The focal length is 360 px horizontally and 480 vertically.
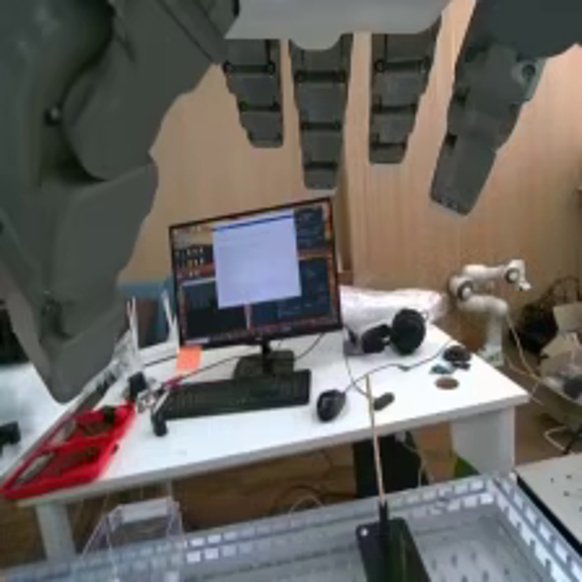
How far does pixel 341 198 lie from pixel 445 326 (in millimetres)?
1123

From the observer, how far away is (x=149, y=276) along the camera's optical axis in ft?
9.17

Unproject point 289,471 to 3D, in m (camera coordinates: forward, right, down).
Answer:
(1.986, -0.027, 0.765)

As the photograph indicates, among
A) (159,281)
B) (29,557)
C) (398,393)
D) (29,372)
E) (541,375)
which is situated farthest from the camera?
(159,281)

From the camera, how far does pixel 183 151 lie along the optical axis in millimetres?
2713

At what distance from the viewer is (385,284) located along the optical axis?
2742mm

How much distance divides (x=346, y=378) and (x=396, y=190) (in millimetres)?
1888

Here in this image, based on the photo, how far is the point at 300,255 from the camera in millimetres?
1142

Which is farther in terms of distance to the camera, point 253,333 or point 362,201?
point 362,201

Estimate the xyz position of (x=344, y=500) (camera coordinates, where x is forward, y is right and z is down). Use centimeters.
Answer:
(172.8, 24.2, 77.2)

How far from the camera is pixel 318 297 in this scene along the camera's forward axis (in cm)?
113.9

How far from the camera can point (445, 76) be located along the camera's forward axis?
266.0cm

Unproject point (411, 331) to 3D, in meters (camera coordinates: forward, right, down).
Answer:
(1.107, 0.365, 0.097)

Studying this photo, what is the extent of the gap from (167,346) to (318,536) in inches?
44.92

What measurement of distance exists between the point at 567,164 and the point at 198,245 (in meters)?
3.08

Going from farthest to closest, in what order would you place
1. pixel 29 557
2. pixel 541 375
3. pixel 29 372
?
pixel 541 375 > pixel 29 557 > pixel 29 372

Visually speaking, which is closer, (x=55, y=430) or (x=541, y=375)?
(x=55, y=430)

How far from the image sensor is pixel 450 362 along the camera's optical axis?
1.03 meters

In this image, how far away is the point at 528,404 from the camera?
7.277 ft

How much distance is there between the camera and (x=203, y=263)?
3.843 feet

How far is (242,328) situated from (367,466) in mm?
530

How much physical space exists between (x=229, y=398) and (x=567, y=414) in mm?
1929
